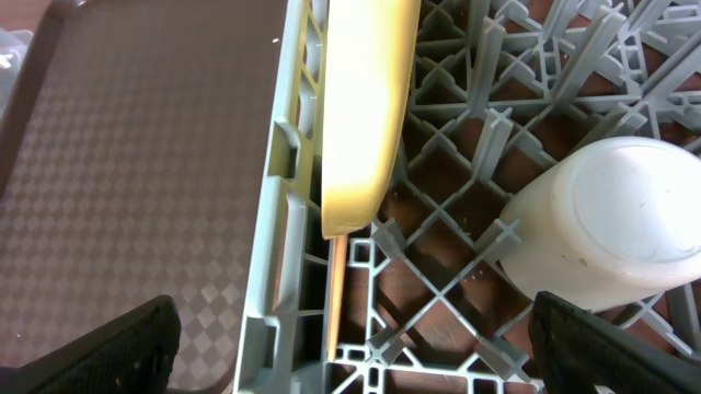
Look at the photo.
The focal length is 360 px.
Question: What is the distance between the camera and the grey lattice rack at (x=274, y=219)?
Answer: around 16.7 cm

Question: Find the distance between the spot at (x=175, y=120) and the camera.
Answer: around 32.3 cm

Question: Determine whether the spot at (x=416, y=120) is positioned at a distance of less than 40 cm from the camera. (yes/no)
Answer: yes

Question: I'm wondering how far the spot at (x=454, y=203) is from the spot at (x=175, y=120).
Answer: around 25.4 cm

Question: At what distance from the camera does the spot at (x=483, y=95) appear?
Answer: around 23.0 cm

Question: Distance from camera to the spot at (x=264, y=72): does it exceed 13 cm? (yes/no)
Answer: yes

